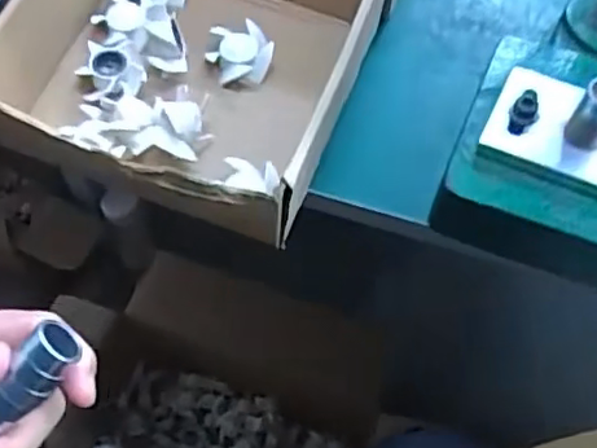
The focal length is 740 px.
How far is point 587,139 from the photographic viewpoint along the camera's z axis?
1.351 ft

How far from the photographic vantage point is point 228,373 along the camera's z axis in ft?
3.480

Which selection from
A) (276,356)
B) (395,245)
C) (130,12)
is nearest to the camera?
(130,12)

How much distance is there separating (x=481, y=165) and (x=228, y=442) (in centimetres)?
73.5

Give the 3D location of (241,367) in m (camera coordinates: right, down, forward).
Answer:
(-0.082, 0.207, 1.058)

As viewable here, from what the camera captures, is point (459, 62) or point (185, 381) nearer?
point (459, 62)

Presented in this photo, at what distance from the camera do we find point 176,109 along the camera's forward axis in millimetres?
447

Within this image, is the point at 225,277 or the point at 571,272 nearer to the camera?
the point at 571,272

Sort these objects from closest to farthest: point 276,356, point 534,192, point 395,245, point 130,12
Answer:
point 534,192, point 130,12, point 395,245, point 276,356

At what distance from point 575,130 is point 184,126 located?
21.9 centimetres

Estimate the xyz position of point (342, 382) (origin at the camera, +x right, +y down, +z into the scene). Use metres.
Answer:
(0.061, 0.222, 1.033)

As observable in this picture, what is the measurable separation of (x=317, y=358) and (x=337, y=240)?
182mm

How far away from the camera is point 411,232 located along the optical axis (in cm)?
45.6

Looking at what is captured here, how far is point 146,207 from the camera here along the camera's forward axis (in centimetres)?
107.9

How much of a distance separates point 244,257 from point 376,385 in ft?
0.829

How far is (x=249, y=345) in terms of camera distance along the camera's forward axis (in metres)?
1.047

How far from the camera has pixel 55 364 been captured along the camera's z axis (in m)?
0.292

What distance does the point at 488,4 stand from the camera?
55.9 centimetres

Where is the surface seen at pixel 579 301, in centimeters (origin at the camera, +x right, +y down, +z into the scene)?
(32.1, 9.0, 88.1)

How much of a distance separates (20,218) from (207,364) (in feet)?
1.481

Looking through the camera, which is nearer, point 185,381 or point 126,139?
point 126,139

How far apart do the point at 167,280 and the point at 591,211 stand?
0.718 meters

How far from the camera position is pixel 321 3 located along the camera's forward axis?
1.699 feet
